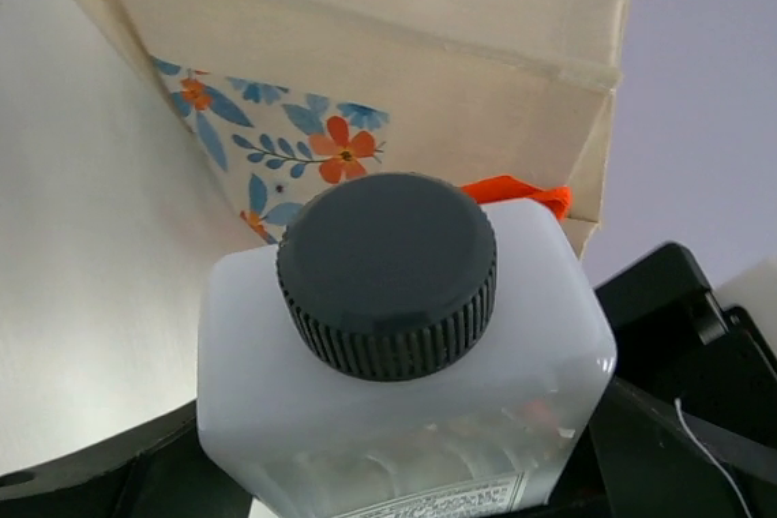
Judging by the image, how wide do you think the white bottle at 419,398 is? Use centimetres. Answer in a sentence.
The width of the white bottle at 419,398 is 7.7 cm.
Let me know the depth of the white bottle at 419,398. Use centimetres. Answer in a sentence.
The camera is separated from the white bottle at 419,398 by 9.1 cm.
